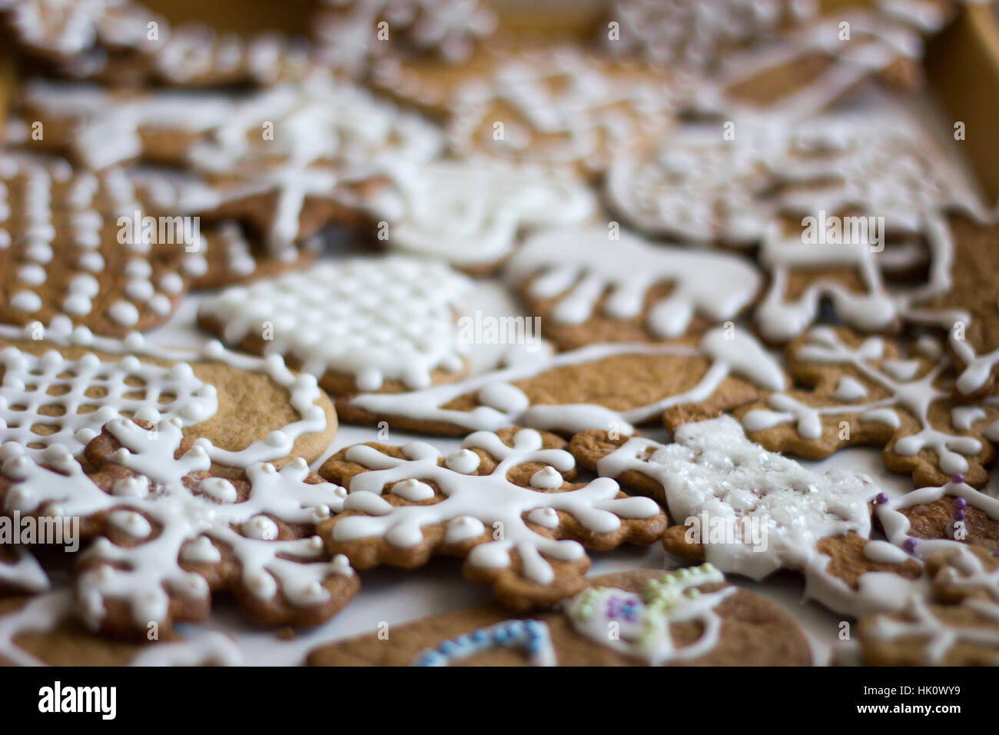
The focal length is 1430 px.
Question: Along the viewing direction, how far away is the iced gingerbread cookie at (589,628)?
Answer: In camera coordinates, the iced gingerbread cookie at (589,628) has a depth of 265 millimetres.

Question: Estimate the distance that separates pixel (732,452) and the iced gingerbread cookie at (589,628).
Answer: Straight-line distance, pixel (732,452) to the iced gingerbread cookie at (589,628): 58 millimetres.

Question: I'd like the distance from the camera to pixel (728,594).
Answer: Measured from the camera, pixel (728,594) is 273 millimetres away.

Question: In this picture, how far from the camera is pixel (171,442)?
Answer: In camera coordinates, pixel (171,442) has a depth of 290 millimetres.

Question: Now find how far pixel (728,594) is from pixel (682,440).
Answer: The real-world distance between pixel (682,440) and pixel (728,594) is approximately 43 millimetres.

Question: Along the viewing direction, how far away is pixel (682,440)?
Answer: Pixel (682,440) is at a depth of 305 millimetres.

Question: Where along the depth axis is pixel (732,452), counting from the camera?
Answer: From where the picture was taken, pixel (732,452) is about 302 millimetres away.

